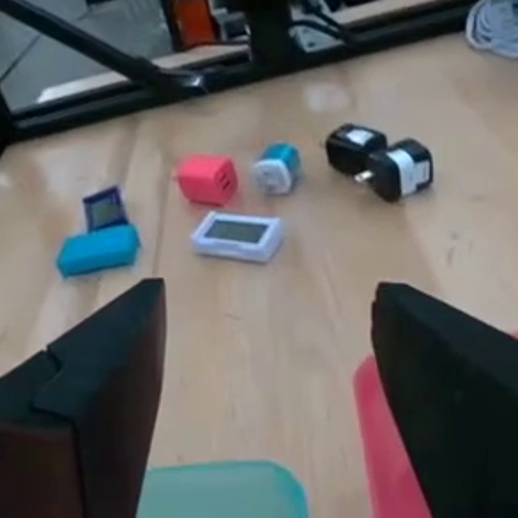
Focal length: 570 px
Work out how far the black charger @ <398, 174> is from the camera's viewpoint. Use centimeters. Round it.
41cm
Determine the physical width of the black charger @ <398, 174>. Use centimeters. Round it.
5cm
